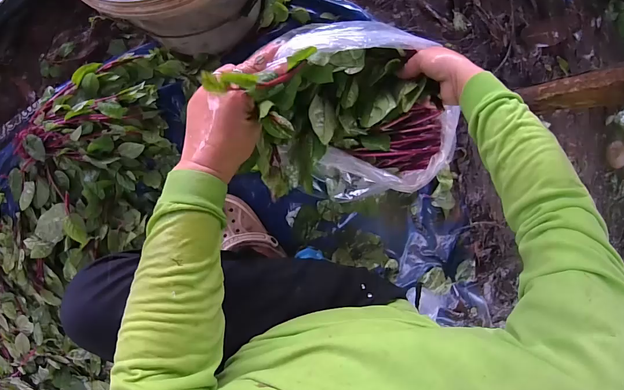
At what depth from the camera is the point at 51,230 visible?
65.2cm

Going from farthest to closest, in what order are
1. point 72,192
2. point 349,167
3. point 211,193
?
1. point 72,192
2. point 349,167
3. point 211,193

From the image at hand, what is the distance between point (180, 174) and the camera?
324 mm

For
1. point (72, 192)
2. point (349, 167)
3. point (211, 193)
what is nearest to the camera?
point (211, 193)

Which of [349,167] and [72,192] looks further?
[72,192]

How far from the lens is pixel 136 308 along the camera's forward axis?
0.280 m

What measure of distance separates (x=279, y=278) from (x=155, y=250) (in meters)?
0.164

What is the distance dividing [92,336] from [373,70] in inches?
19.53

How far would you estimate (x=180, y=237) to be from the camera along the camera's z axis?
0.992 ft

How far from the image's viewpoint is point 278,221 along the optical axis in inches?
30.06

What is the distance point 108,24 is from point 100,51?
7.0 centimetres

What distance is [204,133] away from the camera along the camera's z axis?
0.333 meters

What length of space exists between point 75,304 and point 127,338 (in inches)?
4.40

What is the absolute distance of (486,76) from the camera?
1.281 ft

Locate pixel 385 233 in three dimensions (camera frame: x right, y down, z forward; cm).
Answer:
(16.9, 8.6, 79.4)

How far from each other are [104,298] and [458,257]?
2.560 ft

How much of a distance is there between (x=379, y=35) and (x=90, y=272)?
0.462 metres

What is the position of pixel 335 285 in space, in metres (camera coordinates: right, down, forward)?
(0.031, 0.112, 0.433)

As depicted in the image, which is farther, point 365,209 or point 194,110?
point 365,209

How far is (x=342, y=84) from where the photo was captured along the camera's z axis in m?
0.464

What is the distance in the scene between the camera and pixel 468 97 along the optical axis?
41.1 centimetres

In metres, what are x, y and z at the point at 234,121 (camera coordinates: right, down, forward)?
(-0.073, -0.070, 0.327)
